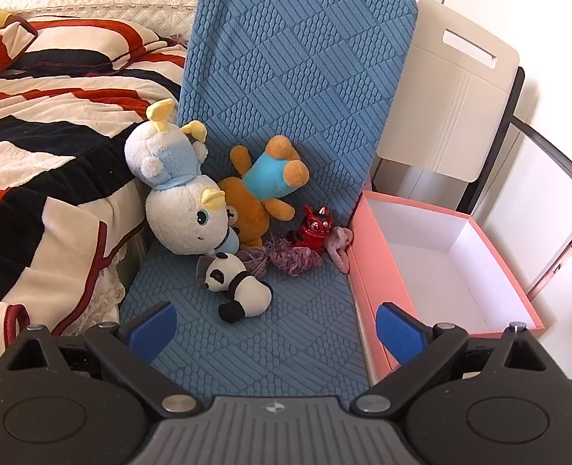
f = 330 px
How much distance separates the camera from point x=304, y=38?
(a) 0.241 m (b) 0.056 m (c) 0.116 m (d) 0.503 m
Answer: (d) 0.503 m
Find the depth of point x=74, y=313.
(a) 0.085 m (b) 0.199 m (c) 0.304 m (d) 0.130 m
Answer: (c) 0.304 m
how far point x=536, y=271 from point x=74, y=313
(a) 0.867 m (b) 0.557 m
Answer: (a) 0.867 m
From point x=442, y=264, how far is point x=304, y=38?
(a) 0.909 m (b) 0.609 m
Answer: (b) 0.609 m
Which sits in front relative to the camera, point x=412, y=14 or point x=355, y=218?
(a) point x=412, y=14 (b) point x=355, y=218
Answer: (a) point x=412, y=14
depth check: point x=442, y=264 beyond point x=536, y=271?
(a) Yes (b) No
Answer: (a) Yes
